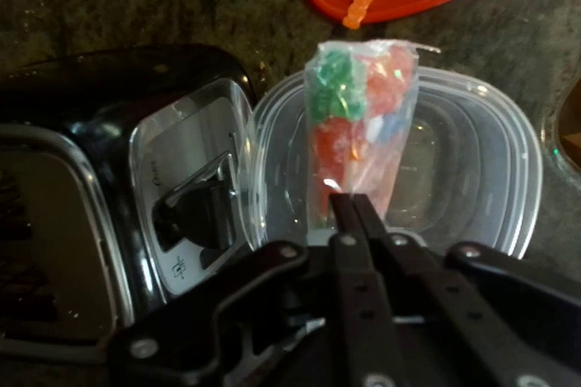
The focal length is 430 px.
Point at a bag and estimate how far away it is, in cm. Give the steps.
Position in the image: (358, 112)
Opposite edges: (327, 194), (378, 40)
Span in the image = √((378 − 327)² + (194 − 40)²) = 162 px
Real span ≈ 6.4 cm
Depth = focal length × real span / span in the image = 430 × 6.4 / 162 = 17.0 cm
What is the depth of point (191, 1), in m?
0.334
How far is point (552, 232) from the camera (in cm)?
31.4
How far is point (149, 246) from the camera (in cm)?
21.7
